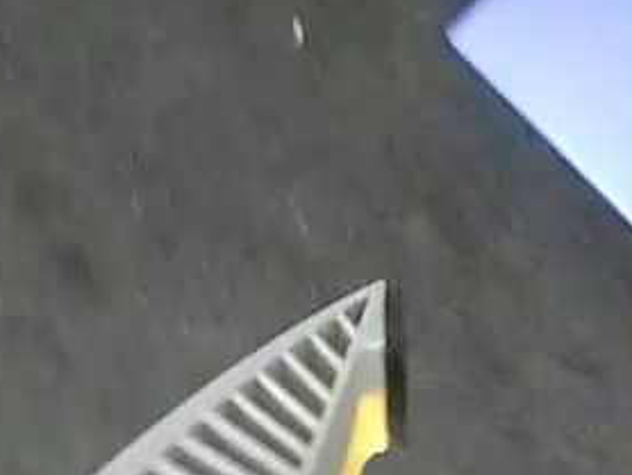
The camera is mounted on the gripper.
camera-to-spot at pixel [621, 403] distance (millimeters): 182
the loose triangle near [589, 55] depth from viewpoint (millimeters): 160
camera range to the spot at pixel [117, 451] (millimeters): 216
